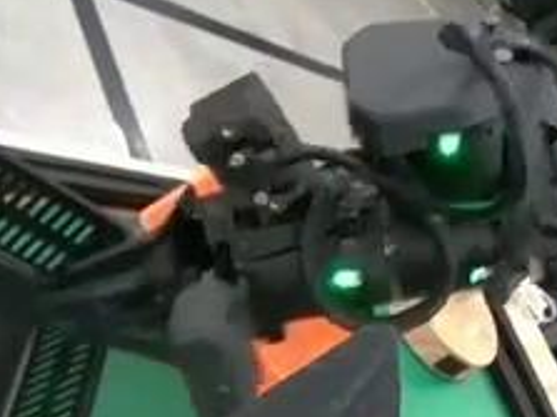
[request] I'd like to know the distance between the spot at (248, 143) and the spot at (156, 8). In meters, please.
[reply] 2.026 meters.
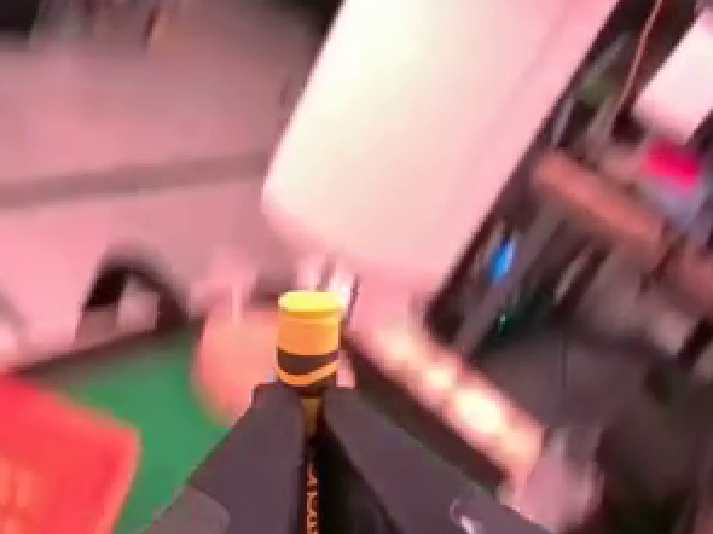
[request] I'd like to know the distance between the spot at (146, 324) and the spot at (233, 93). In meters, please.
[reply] 3.252 meters.
